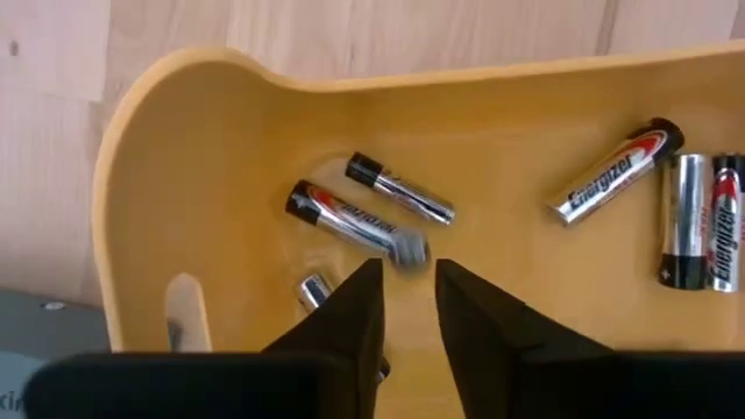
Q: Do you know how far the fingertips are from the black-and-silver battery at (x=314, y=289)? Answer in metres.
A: around 0.054 m
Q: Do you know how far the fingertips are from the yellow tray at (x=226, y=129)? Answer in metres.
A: around 0.067 m
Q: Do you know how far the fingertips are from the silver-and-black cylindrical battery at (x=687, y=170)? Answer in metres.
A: around 0.108 m
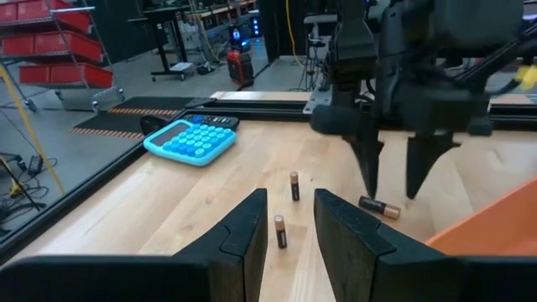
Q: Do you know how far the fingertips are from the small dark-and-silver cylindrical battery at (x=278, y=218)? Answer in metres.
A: around 0.186 m
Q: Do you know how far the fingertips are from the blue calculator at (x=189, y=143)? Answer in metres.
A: around 0.414 m
